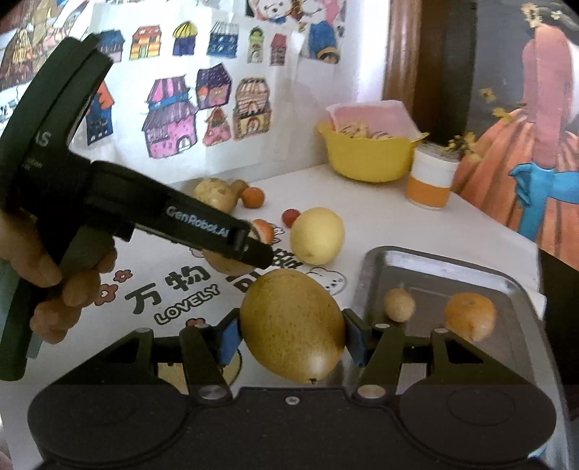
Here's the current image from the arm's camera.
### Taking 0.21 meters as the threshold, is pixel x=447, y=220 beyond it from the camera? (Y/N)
Y

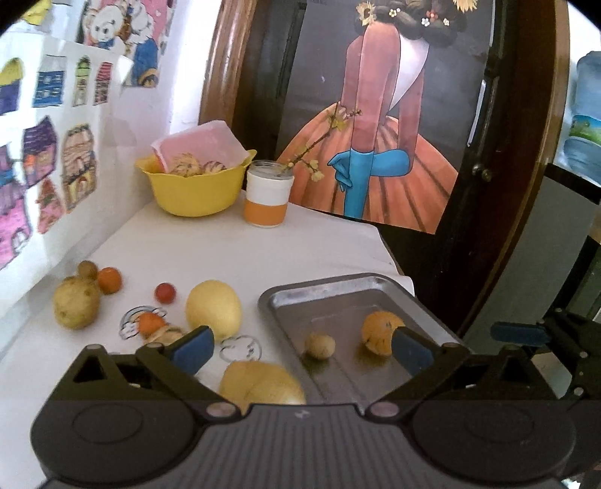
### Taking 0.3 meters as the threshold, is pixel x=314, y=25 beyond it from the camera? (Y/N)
Y

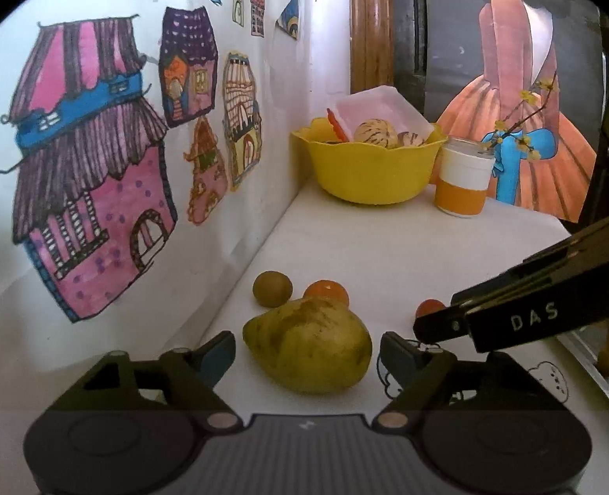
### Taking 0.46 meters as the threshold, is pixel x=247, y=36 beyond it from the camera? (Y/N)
N

